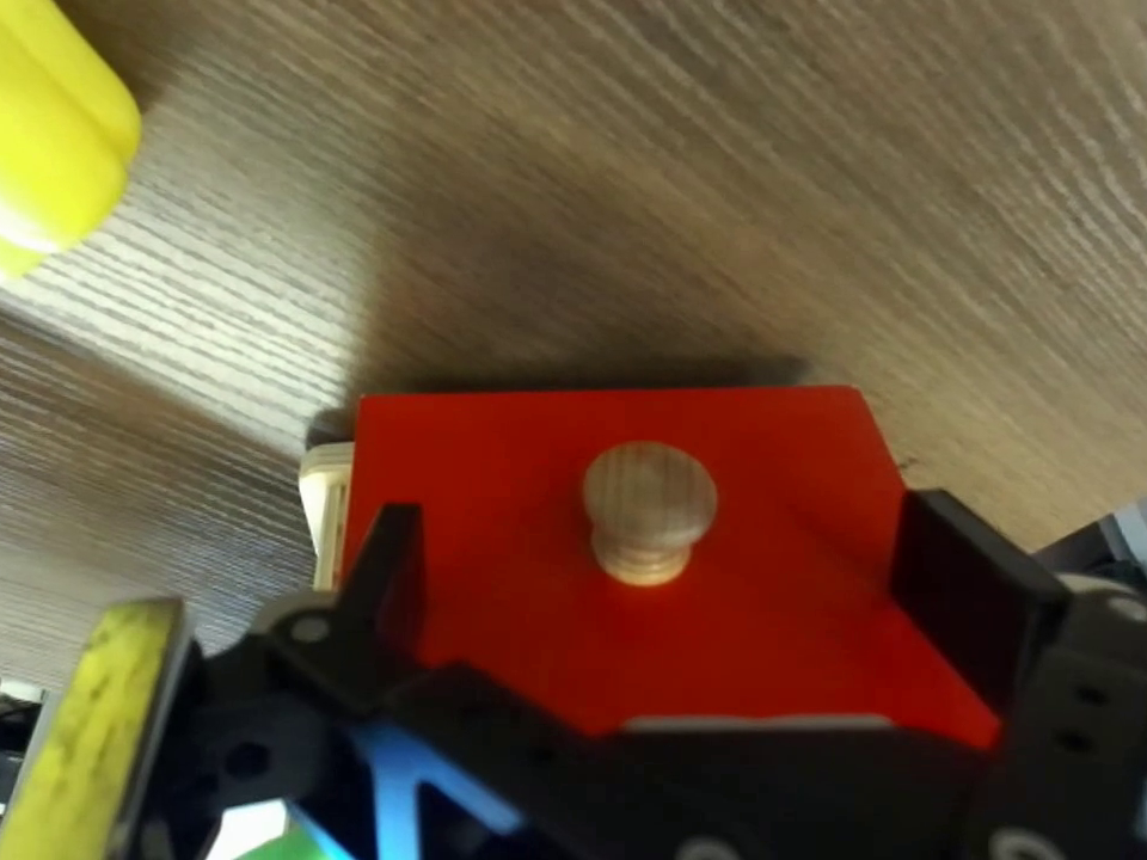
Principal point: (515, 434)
**Report x, y, z in cm for the round wooden knob, relative to the camera, with axes x forward, y right, z down.**
(16.2, 2.5, 1.1)

